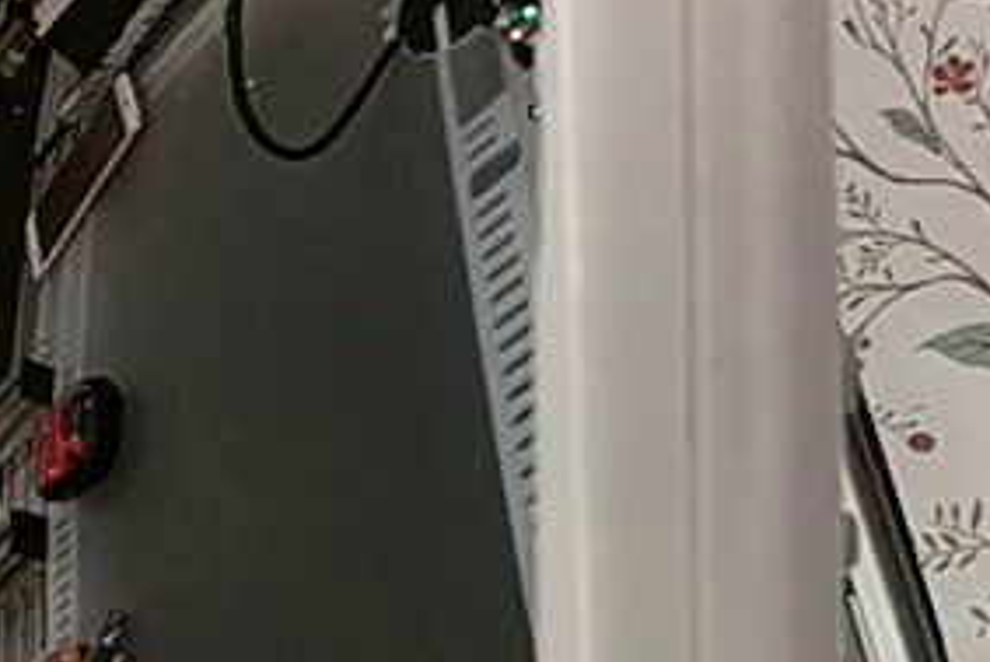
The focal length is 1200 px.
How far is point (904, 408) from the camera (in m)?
0.34
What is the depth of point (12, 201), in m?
3.24
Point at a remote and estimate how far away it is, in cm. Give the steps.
Position in the image: (676, 453)
Opposite edges: (536, 500), (841, 500)
Size in the image = 841 - 536 = 305 px
Actual size ≈ 1.6 cm
Depth = focal length * actual size / size in the image = 1200 * 1.6 / 305 = 6.3 cm
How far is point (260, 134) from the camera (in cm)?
62.1
